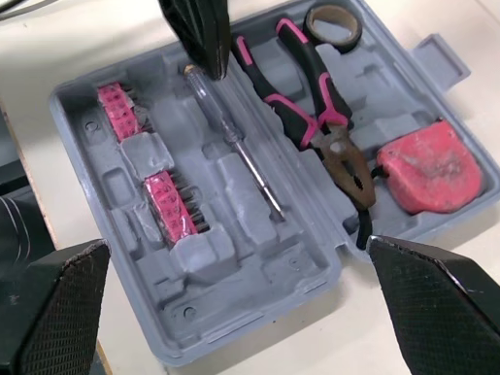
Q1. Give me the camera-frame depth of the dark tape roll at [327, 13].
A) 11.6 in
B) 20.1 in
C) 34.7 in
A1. A

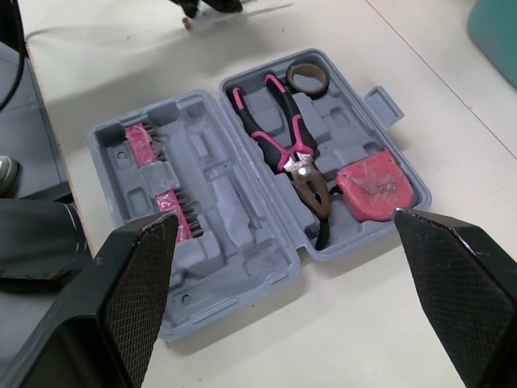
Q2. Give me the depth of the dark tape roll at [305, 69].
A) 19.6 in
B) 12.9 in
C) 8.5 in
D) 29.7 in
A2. B

